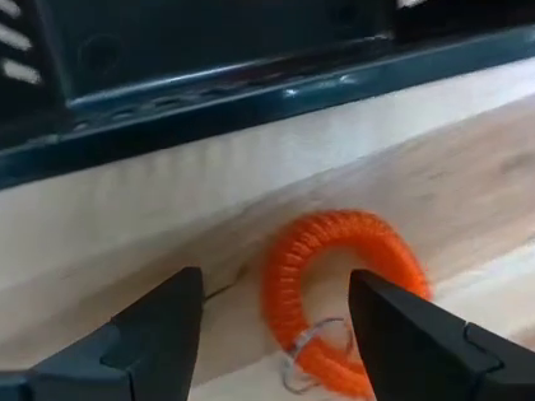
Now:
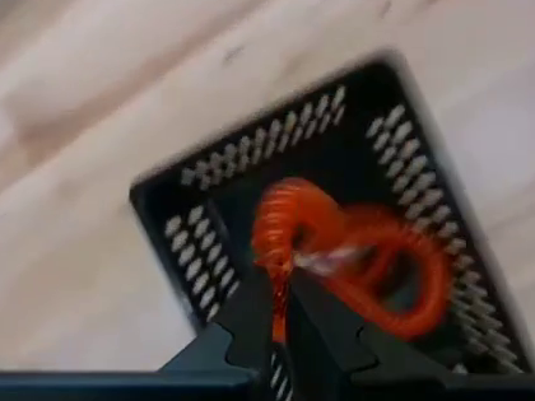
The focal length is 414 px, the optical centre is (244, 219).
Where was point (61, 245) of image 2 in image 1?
out of view
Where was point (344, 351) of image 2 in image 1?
on the gripper
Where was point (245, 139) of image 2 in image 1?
out of view
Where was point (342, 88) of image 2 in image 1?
out of view
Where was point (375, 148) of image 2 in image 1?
out of view
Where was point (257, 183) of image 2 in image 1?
out of view
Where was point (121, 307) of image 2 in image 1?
out of view
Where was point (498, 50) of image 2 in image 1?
out of view
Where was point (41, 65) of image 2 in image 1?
out of view
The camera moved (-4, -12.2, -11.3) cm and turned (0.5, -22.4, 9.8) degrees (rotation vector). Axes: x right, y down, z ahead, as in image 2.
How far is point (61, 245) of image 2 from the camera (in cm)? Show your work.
Same point in image 1: out of view, so can't triangulate
Estimated depth ≈ 23.8 cm
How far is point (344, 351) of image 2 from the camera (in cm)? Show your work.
Same point in image 1: it moves with the camera, so can't triangulate
Estimated depth ≈ 6.5 cm
